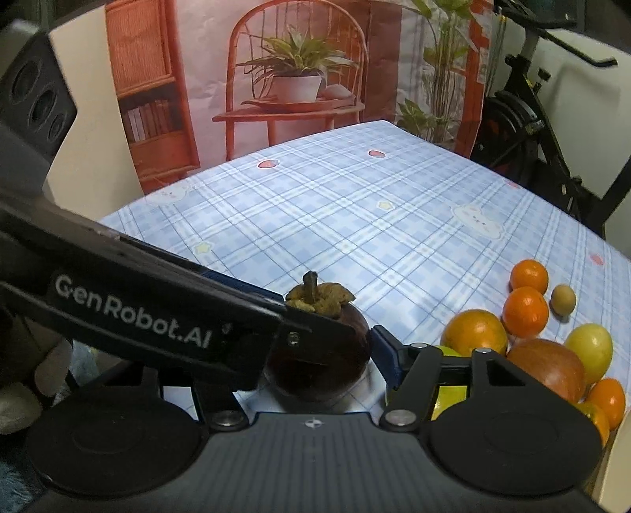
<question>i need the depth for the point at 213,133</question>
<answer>30.2 in</answer>
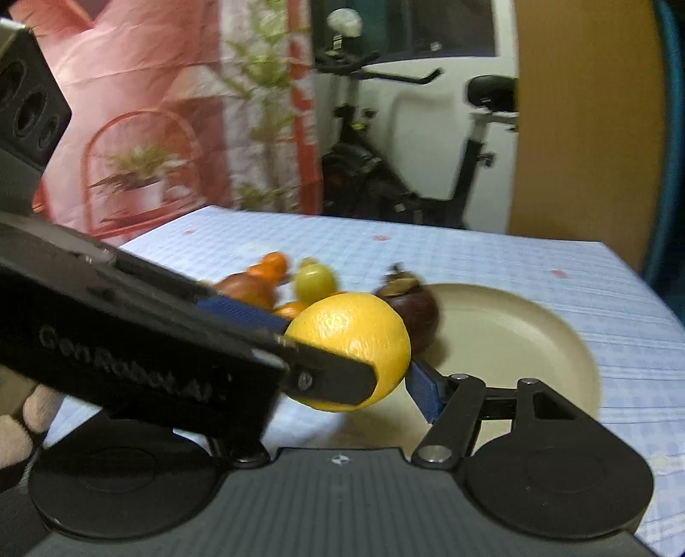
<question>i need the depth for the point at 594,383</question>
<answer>6.1 in</answer>
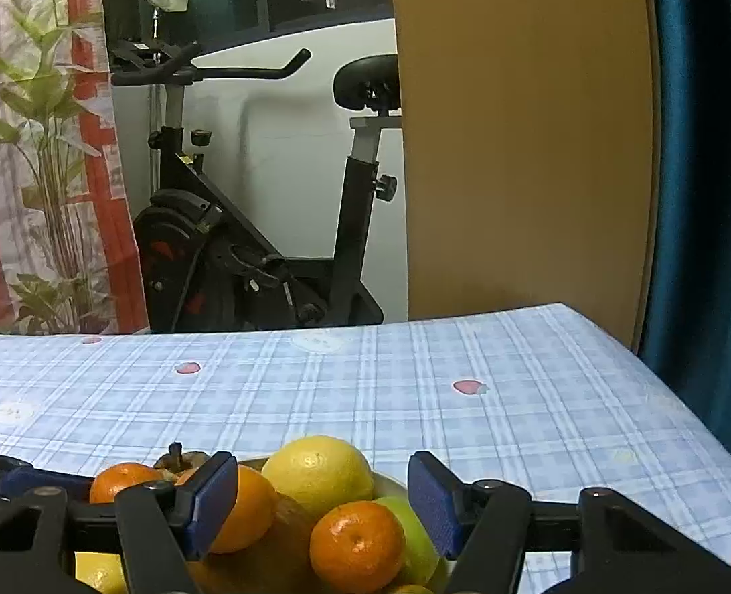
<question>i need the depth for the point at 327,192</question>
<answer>54.2 in</answer>
